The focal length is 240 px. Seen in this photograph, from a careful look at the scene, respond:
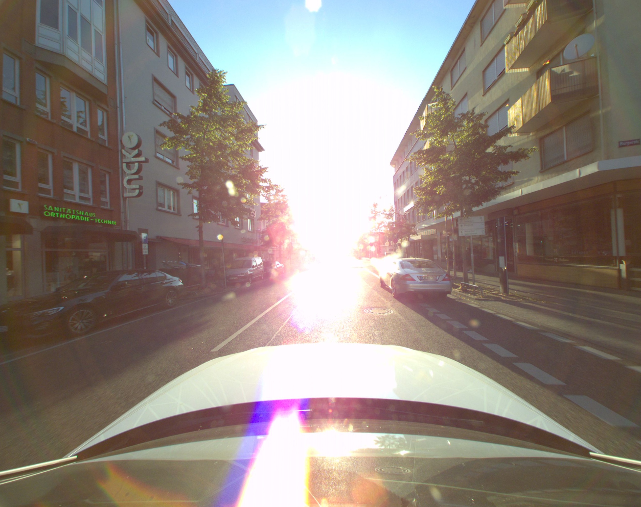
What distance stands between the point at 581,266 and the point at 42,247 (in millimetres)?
19892

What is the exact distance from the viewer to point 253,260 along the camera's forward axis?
54.9 feet

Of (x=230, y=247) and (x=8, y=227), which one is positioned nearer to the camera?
(x=8, y=227)

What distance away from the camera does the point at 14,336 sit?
15.0 ft

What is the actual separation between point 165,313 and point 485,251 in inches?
696

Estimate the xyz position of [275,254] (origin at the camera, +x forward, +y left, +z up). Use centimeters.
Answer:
(5739, 1175, -51)

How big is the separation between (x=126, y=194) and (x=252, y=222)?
17610 millimetres

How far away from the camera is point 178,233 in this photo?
1567 centimetres

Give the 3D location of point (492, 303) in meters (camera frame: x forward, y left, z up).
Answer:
(7.43, -5.20, -1.57)

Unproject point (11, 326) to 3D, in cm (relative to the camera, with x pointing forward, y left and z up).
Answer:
(477, 625, -145)

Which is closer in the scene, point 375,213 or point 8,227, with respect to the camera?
point 8,227

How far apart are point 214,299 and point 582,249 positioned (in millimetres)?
17075

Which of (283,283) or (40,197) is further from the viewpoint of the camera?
(283,283)

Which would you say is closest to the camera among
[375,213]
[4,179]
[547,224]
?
[4,179]

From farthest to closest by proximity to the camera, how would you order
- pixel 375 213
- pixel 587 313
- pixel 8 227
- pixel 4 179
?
pixel 375 213 → pixel 4 179 → pixel 8 227 → pixel 587 313

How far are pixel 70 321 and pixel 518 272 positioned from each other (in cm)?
1753

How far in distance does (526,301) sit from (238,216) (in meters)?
11.4

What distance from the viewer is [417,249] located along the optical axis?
2960 cm

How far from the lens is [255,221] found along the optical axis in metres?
29.8

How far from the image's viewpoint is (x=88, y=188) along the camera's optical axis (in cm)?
1045

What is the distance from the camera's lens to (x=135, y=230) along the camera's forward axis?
12397 mm

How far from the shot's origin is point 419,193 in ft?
41.4

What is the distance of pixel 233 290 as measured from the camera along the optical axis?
1248cm
